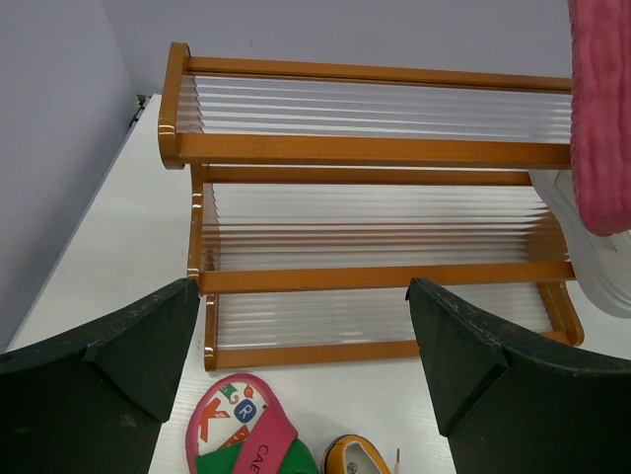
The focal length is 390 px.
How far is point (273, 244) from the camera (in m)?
0.549
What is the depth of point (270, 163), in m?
0.266
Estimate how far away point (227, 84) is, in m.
0.299
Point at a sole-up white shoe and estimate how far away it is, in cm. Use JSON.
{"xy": [601, 259], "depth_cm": 36.7}
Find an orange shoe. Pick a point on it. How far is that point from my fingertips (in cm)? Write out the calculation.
Where the fingertips would meet: pixel (303, 284), depth ≈ 14.9 cm
Orange shoe: pixel (351, 454), depth ≈ 38.8 cm
Ahead = object depth − fingertip depth = 38.8 − 14.9 = 23.9 cm
Right of the fingertips ≈ 3.9 cm
Down from the fingertips ≈ 19.9 cm
Straight-line distance = √(ahead² + right² + down²) = √(23.9² + 3.9² + 19.9²) = 31.3 cm
